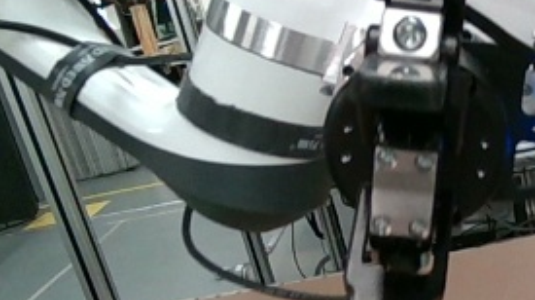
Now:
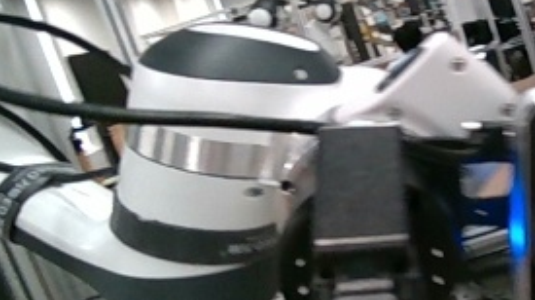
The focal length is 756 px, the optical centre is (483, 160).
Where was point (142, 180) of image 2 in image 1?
moved
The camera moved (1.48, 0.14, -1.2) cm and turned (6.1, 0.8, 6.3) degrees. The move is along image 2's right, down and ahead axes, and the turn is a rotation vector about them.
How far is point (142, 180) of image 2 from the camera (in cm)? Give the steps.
Match in image 1: it moved, so can't triangulate
Estimated depth ≈ 38.0 cm
